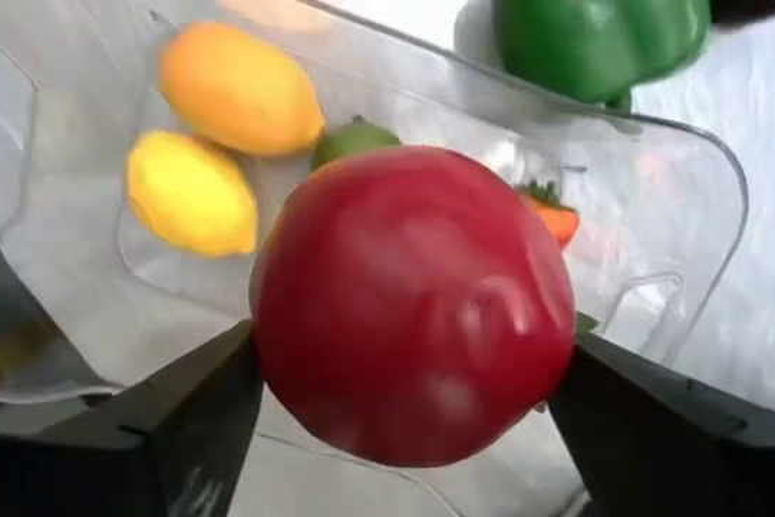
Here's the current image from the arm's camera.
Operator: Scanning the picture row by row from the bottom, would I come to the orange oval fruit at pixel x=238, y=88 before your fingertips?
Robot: no
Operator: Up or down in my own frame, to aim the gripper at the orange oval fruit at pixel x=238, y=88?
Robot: up
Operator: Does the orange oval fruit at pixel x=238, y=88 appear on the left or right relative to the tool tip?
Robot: left
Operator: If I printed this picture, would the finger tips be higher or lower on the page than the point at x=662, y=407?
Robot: higher
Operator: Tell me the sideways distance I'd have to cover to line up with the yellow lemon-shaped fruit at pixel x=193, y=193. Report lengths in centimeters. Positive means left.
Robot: 8.5
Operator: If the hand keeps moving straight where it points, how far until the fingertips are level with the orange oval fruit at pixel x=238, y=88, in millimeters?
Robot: 108
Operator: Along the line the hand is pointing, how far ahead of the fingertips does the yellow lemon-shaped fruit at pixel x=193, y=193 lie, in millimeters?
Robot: 111
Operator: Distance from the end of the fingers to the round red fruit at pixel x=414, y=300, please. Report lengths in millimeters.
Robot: 36
